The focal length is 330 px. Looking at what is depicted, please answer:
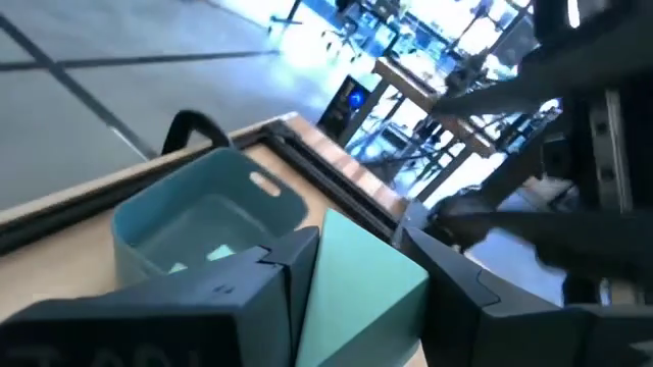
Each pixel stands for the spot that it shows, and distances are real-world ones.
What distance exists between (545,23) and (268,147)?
0.51 m

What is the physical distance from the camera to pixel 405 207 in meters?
0.73

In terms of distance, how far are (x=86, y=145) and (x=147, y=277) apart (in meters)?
1.51

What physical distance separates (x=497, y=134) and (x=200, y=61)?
215.2 centimetres

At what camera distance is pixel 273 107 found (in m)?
2.61

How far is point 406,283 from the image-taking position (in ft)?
0.26

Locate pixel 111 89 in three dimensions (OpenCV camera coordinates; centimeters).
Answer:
(-119.6, -53.7, 179.7)

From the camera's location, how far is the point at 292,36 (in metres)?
4.14

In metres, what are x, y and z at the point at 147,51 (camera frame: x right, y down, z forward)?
(-1.247, -0.928, 2.241)

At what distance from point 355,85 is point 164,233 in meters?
2.36

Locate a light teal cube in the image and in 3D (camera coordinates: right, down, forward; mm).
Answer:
[356, 296], at (6, 25, 76)

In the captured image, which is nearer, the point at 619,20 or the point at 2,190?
the point at 619,20

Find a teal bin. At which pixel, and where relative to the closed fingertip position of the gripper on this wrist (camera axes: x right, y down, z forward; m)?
[204, 213], offset (-0.175, 0.016, 0.325)

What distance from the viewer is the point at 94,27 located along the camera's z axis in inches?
83.59

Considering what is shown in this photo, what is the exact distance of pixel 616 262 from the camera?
12.0 centimetres

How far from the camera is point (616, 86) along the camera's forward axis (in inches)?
4.98

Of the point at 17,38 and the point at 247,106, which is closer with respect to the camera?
the point at 17,38

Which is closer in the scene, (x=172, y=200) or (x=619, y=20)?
(x=619, y=20)

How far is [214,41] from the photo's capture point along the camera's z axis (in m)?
2.90
